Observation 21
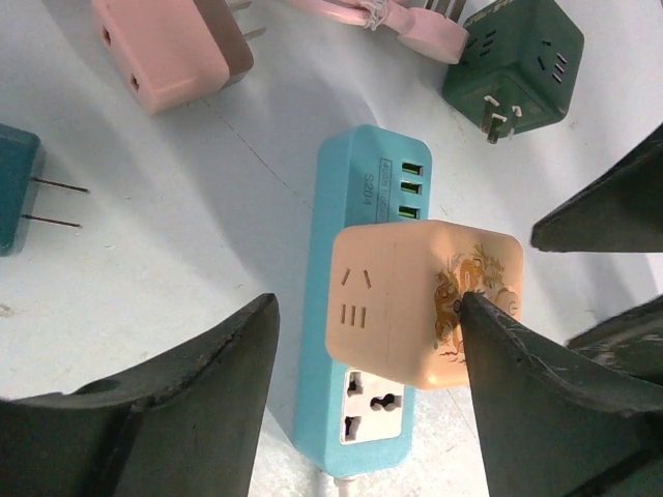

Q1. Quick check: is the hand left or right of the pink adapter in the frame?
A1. right

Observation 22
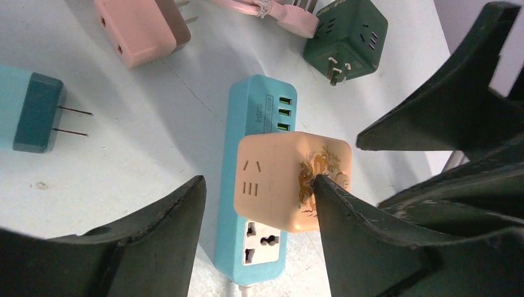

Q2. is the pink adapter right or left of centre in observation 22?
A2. left

